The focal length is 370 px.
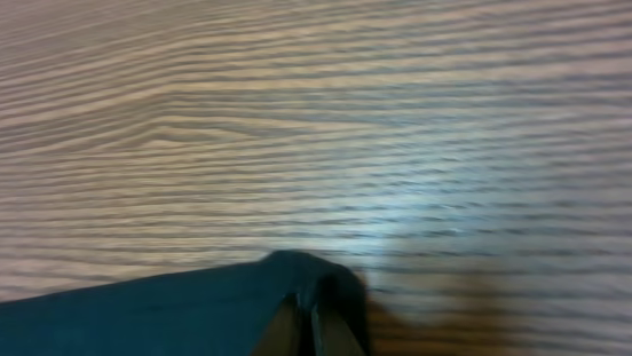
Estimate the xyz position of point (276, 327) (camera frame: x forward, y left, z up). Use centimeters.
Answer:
(7.2, 0.8, -2.9)

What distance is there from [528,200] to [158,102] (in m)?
0.132

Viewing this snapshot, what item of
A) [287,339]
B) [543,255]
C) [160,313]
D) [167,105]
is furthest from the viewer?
[167,105]

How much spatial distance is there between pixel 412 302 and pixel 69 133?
5.89 inches

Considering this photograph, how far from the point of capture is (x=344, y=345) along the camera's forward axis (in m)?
0.066

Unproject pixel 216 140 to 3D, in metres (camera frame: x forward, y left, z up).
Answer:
(0.132, 0.036, 0.014)

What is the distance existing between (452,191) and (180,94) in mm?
105

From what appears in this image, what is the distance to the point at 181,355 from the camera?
4.47 inches

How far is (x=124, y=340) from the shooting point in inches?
4.72

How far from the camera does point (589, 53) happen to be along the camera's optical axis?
10.8 centimetres

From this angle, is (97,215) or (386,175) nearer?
(386,175)

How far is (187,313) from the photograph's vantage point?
117 mm

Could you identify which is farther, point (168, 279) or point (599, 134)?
point (168, 279)

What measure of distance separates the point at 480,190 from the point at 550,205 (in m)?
0.017

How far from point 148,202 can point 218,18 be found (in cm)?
7.8

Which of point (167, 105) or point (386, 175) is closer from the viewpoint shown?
point (386, 175)

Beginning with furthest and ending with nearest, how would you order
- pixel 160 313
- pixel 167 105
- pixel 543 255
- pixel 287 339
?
1. pixel 167 105
2. pixel 160 313
3. pixel 543 255
4. pixel 287 339

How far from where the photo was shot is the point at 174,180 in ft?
0.434

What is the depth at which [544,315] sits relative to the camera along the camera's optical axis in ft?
0.305

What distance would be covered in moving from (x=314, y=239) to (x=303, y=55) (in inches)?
2.59

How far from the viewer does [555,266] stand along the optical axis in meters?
0.096

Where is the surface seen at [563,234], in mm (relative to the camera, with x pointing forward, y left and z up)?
(97, -64, -14)

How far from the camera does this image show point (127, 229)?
13.2cm
